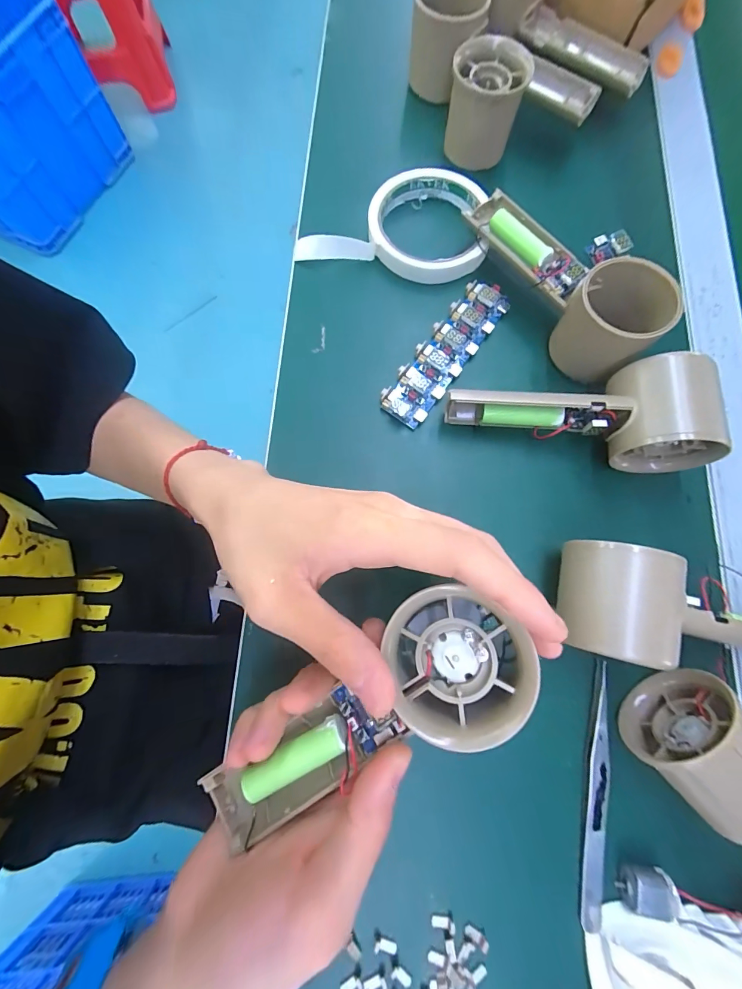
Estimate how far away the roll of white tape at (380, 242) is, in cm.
28.2
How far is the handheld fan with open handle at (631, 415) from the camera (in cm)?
22.7
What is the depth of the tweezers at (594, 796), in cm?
20.5
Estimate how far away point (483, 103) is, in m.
0.26
